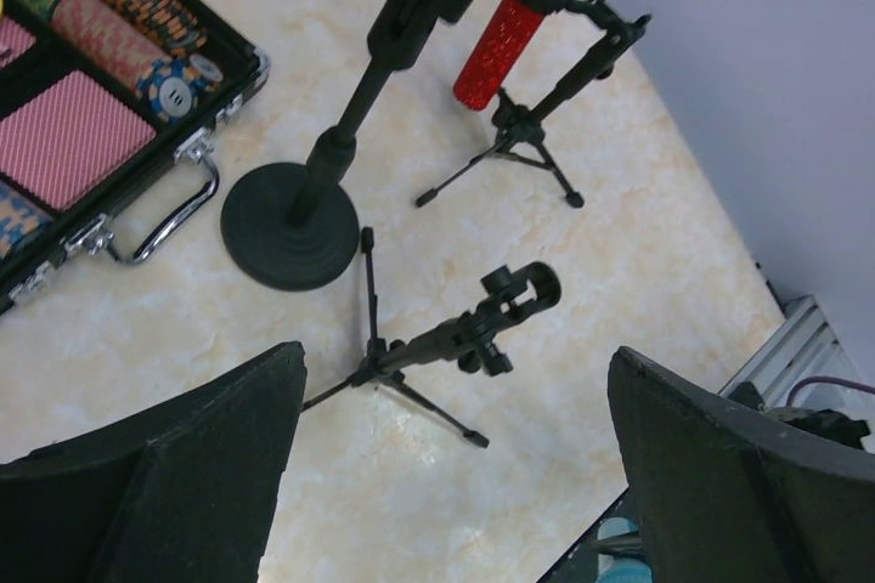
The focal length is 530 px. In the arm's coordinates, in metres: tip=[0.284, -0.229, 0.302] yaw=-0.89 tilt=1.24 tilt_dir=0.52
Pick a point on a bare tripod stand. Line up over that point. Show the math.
Bare tripod stand: at (438, 346)
Spot straight below the gripper: (288, 429)
Error right in the image ≈ 0.053 m
Error up in the image ≈ 0.037 m
Image right, in the arm's axes = (cos(yaw), sin(yaw)) = (cos(-0.89), sin(-0.89)) = (0.629, -0.777)
Image up, in the arm's axes = (-sin(yaw), cos(yaw)) = (0.777, 0.629)
Move = error right × image right + error up × image up = 0.053 × (0.629, -0.777) + 0.037 × (0.777, 0.629) = (0.062, -0.018) m
Target = tip + move = (0.284, -0.229) + (0.062, -0.018) = (0.346, -0.247) m
Length of the move = √(0.062² + (-0.018)²) = 0.065 m
Lined up before the move (within 0.02 m)? 0.065 ≥ 0.02, so no
